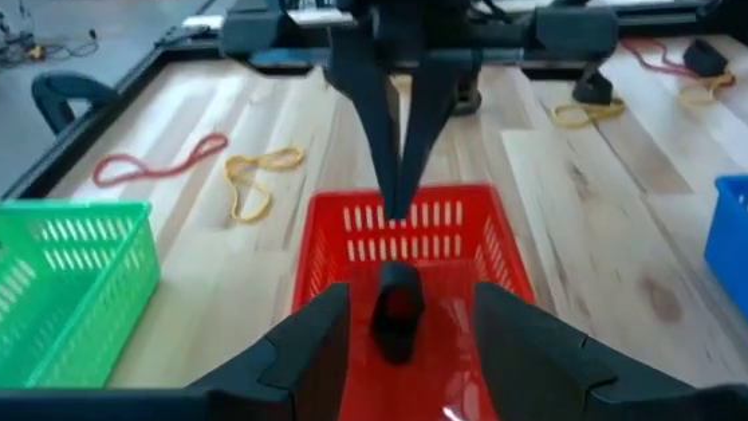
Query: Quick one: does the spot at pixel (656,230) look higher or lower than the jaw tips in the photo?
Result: Higher.
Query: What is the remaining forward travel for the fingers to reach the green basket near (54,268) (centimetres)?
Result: Approx. 17.6 cm.
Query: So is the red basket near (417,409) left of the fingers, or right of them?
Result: Right.
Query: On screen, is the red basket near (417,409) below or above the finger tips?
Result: Below.
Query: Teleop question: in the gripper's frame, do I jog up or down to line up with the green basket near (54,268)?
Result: Down.
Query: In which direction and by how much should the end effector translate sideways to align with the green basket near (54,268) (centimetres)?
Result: 23.6 cm to the left.
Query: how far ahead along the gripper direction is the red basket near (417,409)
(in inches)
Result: Approx. 3.2 in.
